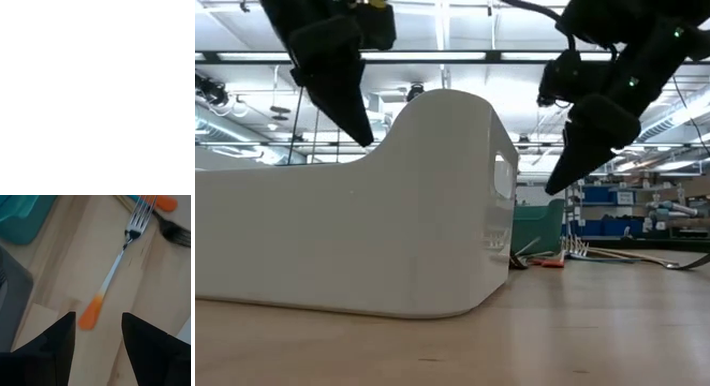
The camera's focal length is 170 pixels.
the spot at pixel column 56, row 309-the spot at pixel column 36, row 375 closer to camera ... The spot at pixel column 36, row 375.
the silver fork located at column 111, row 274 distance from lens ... 242mm.
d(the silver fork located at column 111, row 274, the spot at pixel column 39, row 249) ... 118mm.
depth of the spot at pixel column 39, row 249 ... 263mm.
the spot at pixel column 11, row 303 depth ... 246mm.
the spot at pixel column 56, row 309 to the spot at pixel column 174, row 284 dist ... 163mm.
